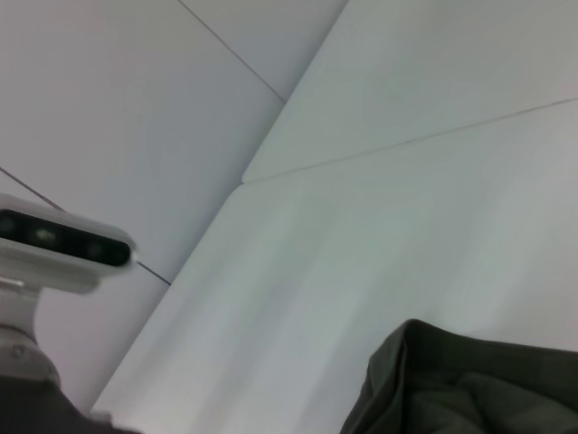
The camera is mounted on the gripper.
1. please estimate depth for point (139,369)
0.840m
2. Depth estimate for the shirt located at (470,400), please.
0.348m
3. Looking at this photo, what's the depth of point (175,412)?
0.676m
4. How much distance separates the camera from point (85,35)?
0.921m
